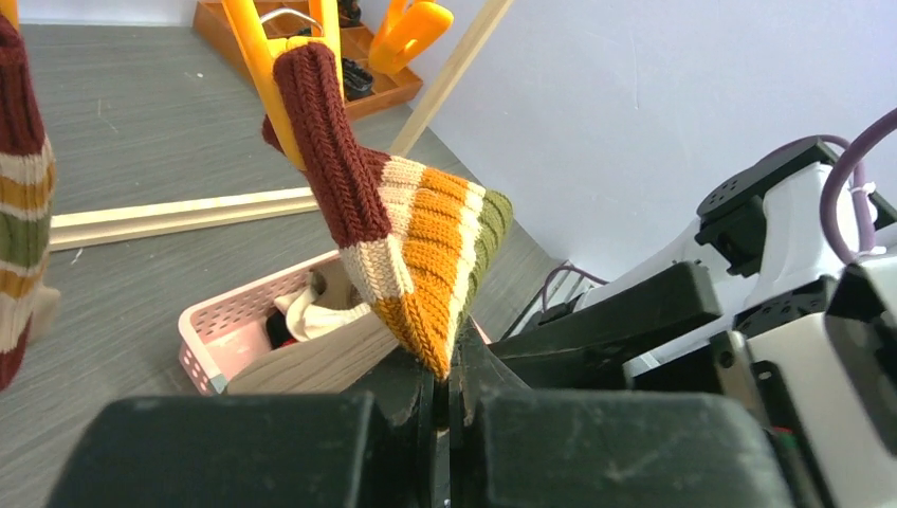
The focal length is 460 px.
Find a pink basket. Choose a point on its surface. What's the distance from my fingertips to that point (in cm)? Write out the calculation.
Where the fingertips would meet: at (440, 312), depth ≈ 14.9 cm
Pink basket: at (222, 323), depth ≈ 44.9 cm
Forward = object depth - fingertip depth = 44.9 - 14.9 = 30.0 cm
Right of the fingertips ≈ -22.0 cm
Down from the fingertips ≈ 4.7 cm
Total distance = √(forward² + right² + down²) = √(30.0² + (-22.0)² + 4.7²) = 37.5 cm
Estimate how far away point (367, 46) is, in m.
0.923
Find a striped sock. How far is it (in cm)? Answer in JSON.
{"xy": [419, 224], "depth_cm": 10.8}
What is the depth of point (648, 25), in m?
0.734
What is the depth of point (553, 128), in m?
0.871
